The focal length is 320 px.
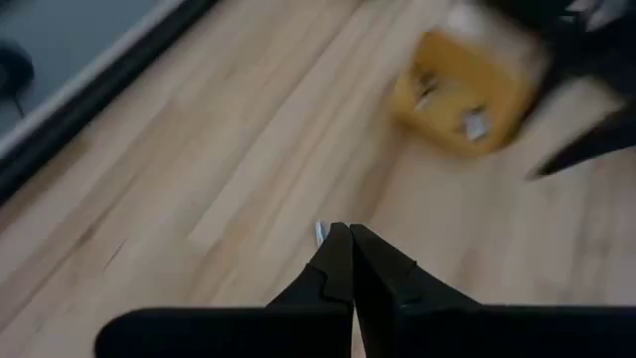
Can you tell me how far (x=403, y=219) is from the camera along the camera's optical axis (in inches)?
13.30

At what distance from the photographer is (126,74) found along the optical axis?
294 mm

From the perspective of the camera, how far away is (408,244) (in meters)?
0.33

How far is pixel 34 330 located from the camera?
0.23 meters

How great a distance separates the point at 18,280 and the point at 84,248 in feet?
0.15

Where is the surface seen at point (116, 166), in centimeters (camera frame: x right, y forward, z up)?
(-17.6, 27.6, 1.3)

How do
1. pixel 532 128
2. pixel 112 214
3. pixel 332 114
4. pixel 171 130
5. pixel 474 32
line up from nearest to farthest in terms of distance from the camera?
pixel 112 214
pixel 171 130
pixel 332 114
pixel 532 128
pixel 474 32

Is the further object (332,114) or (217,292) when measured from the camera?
(332,114)

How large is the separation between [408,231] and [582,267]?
0.24 m

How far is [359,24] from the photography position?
40.3cm

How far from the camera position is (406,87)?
14.37 inches

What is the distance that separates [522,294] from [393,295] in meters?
0.37

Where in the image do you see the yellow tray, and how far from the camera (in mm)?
(462,89), 411 mm

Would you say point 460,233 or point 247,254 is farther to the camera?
point 460,233

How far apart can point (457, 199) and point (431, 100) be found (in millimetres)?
123

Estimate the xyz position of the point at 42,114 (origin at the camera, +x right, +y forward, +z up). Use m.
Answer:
(-0.225, 0.258, 0.054)

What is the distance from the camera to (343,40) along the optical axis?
15.28 inches

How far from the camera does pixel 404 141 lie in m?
0.37
